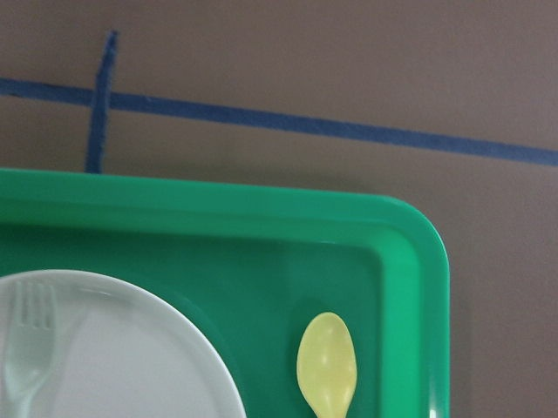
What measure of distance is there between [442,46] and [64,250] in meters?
0.255

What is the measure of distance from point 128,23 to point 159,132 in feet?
0.219

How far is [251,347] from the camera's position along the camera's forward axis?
0.224 meters

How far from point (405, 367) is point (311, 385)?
52 mm

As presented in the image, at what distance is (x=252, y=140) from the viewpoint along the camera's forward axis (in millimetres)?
238

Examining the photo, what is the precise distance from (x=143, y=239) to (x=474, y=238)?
0.194 metres

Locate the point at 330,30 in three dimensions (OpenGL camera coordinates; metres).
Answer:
(0.031, 0.110, -0.246)

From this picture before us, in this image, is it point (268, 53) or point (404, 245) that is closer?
point (404, 245)

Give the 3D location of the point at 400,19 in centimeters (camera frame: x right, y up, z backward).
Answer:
(7.6, 11.9, -25.2)

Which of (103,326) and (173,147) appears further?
(173,147)

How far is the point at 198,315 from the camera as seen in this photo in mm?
224

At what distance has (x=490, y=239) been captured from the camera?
9.64 inches

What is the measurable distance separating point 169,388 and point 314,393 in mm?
77

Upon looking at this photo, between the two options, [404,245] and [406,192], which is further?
[406,192]

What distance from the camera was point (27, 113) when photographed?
0.229 meters

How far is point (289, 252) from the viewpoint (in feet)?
0.758

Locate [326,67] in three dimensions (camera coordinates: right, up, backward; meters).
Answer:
(0.029, 0.087, -0.245)

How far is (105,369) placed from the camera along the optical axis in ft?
0.682

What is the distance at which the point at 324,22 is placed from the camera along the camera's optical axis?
246mm

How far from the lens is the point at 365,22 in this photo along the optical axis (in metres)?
0.248

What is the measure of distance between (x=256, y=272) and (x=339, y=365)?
0.226 feet
